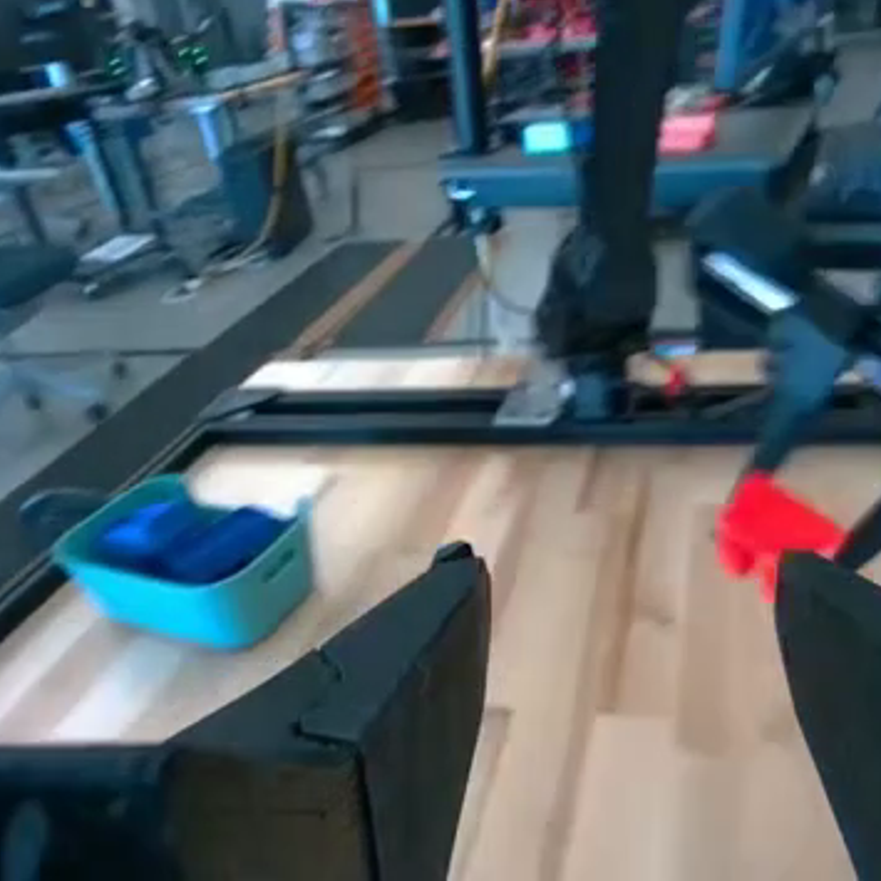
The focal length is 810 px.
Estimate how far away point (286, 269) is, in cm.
399.2
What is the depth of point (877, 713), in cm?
7.9
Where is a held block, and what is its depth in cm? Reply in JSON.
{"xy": [773, 527], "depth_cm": 26.3}
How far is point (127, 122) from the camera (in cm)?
394.5
